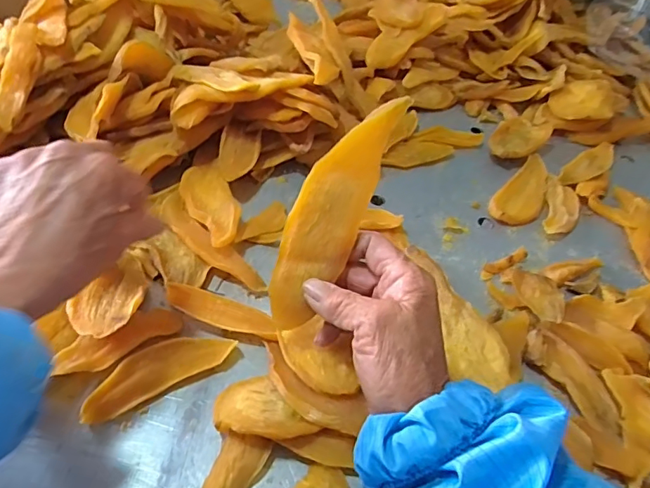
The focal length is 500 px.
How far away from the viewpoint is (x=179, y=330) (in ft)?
1.162

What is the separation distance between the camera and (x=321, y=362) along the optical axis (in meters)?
0.317

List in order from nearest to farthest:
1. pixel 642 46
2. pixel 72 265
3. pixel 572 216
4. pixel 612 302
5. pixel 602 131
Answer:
pixel 72 265, pixel 612 302, pixel 572 216, pixel 602 131, pixel 642 46

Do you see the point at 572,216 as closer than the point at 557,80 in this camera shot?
Yes

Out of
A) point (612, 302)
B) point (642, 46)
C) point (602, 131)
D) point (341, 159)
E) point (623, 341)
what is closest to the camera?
point (341, 159)

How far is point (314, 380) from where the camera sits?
0.309 meters

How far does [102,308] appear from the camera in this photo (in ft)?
1.112

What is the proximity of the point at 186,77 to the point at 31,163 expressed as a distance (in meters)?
0.252

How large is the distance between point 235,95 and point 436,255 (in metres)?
0.230

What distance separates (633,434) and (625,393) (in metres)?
0.027

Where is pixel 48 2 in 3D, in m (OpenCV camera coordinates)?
(-0.267, -0.234, 0.469)

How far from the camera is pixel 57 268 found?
242mm

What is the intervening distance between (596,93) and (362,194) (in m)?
0.451

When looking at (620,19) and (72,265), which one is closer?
(72,265)

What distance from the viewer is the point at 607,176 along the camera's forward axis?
541 millimetres

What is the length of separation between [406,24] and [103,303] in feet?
1.561

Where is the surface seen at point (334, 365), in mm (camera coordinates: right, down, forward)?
(6, 77, 316)

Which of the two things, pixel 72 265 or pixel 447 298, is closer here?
pixel 72 265

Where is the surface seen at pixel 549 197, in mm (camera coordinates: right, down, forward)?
(225, -46, 509)

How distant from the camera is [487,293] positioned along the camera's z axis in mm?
415

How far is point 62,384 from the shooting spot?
32.0 centimetres

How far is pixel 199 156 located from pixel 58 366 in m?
0.248

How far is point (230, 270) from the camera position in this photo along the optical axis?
38.9 centimetres
